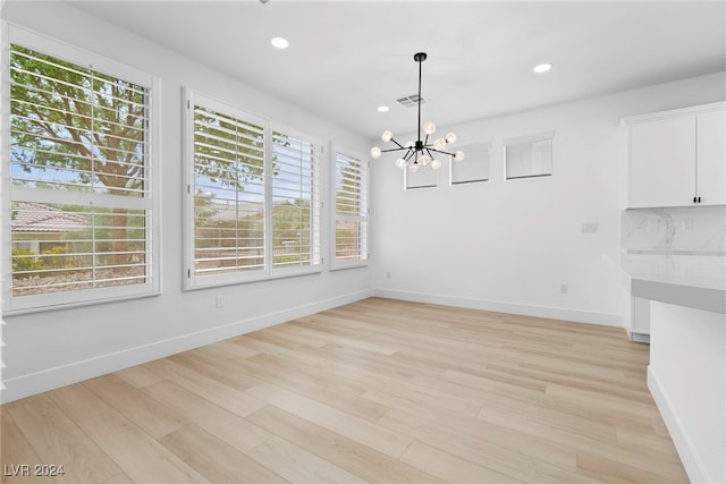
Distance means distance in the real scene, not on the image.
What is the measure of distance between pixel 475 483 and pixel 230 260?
2897 millimetres

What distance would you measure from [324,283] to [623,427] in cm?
359

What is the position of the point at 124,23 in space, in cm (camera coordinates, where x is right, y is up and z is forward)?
(-194, 178, 261)

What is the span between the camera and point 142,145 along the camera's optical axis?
280 centimetres

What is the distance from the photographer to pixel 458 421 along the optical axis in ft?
6.33

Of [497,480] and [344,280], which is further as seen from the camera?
[344,280]

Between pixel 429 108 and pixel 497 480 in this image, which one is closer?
pixel 497 480

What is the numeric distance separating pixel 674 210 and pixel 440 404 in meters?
3.46

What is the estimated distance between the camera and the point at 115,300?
261 centimetres

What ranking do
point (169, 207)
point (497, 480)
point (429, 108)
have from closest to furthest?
point (497, 480), point (169, 207), point (429, 108)

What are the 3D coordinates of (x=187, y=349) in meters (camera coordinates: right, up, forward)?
(-1.68, -1.03, 3.07)

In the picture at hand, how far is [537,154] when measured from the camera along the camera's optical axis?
4.40 metres

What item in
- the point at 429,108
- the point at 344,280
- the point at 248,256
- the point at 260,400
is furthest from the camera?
the point at 344,280

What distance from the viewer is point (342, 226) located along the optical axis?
5.10 meters

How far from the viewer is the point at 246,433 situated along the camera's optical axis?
5.94ft

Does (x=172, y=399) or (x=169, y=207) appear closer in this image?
(x=172, y=399)

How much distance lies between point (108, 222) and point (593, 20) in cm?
420

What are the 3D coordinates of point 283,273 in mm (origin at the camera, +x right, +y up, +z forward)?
(-1004, -399, 4027)

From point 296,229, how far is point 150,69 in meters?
2.20

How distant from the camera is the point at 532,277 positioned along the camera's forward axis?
173 inches

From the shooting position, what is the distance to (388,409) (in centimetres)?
206

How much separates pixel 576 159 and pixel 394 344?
3.30m

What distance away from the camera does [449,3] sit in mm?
2373
